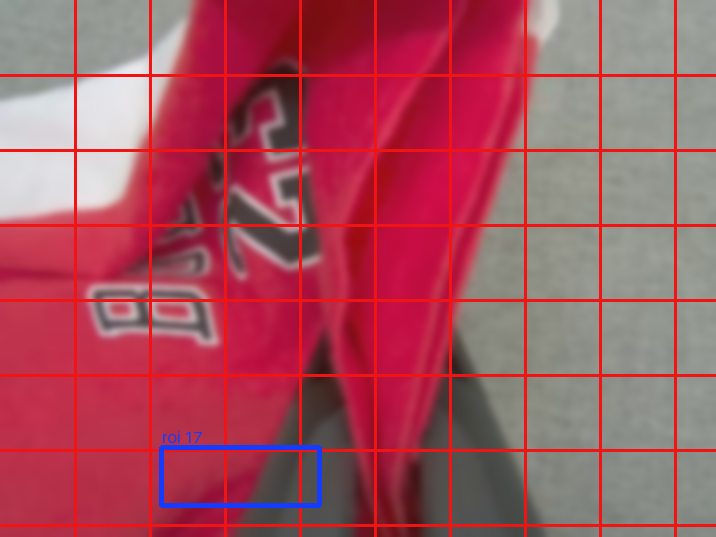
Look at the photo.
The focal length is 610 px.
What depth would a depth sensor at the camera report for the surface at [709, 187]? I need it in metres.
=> It's about 0.178 m away.
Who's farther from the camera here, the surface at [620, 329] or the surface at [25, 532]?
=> It would be the surface at [620, 329].
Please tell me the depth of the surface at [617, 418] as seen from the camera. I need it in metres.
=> Somewhere near 0.155 m.
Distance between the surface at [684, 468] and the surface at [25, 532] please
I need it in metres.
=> Approximately 0.158 m.
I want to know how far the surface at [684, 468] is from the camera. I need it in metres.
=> Looks like 0.152 m.
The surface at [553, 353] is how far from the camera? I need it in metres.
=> Its depth is about 0.160 m.
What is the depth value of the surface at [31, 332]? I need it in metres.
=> Approximately 0.152 m.
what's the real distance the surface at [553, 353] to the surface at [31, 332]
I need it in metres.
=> 0.133 m
